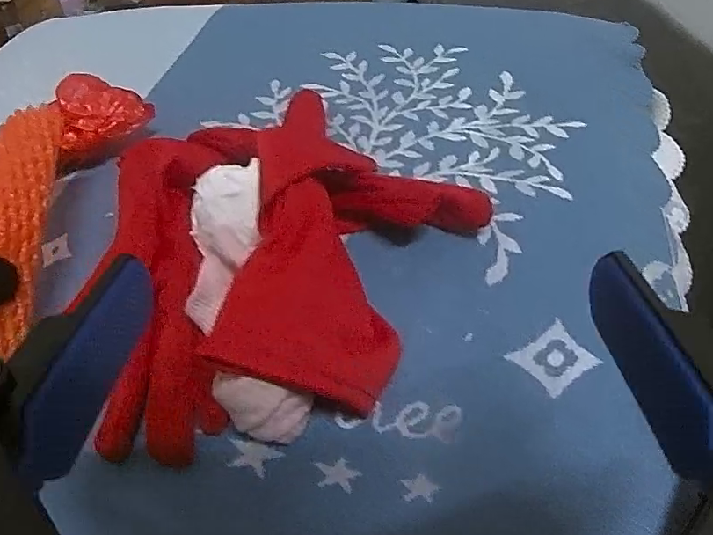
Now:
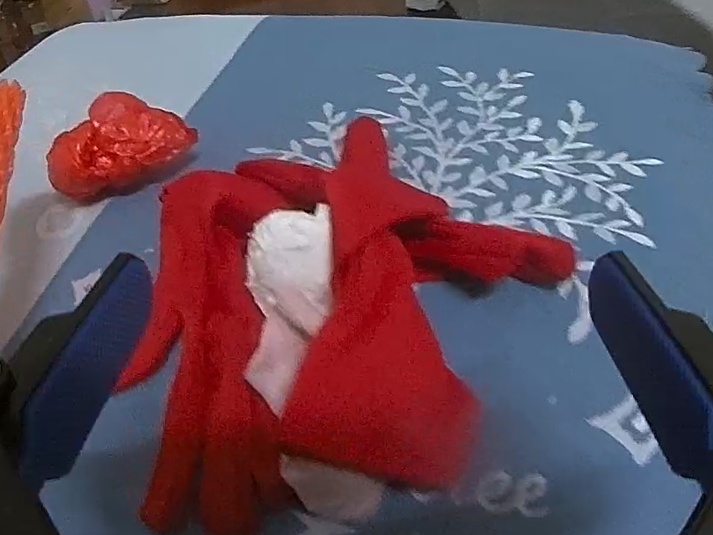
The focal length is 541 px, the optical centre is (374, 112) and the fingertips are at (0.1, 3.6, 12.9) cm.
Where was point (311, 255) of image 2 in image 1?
[242, 200]
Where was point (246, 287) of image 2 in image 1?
[190, 235]
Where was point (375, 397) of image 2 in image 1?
[299, 326]
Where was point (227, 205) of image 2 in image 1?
[175, 166]
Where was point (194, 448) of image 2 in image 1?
[142, 380]
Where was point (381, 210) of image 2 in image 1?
[303, 159]
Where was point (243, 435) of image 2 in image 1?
[184, 364]
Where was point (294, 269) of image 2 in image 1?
[228, 214]
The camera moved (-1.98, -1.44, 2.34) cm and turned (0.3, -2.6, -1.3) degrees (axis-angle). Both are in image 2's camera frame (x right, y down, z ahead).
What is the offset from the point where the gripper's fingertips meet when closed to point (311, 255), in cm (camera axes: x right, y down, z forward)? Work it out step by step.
Match in image 1: (242, 200)
Lens distortion: small
Without the rotation = (242, 200) rotated by (-0.3, 2.6, 1.3) degrees = (266, 199)
Parallax in y = 199 - 255 = -56 px
Pixels from centre = 199 - 112 = 87 px
Depth = (focal length · move down - pixels from centre · move ahead) / parallax = (541 · (-1.44) - 87 · 2.34) / (-56) = (-779.04 - 203.58) / (-56) = -982.62 / (-56) = 17.5 cm
Right of the camera ≈ -2.1 cm
Down from the camera ≈ 4.8 cm
Offset = (right, down, depth) - fingertips = (-2.1, 4.8, 17.5) - (0.1, 3.6, 12.9) = (-2.2, 1.2, 4.6) cm
Is that point where the fingertips would close? no
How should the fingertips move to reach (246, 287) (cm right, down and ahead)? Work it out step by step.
Match in image 1: (190, 235)
Lens distortion: small
Without the rotation = (190, 235) rotated by (-0.3, 2.6, 1.3) degrees = (214, 232)
Parallax in y = 232 - 287 = -55 px
Pixels from centre = 232 - 112 = 120 px
Depth = (focal length · move down - pixels from centre · move ahead) / parallax = (541 · (-1.44) - 120 · 2.34) / (-55) = (-779.04 - 280.8) / (-55) = -1059.84 / (-55) = 19.3 cm
Right of the camera ≈ -4.8 cm
Down from the camera ≈ 6.6 cm
Offset = (right, down, depth) - fingertips = (-4.8, 6.6, 19.3) - (0.1, 3.6, 12.9) = (-4.9, 3.0, 6.4) cm
Is that point where the fingertips would close? no
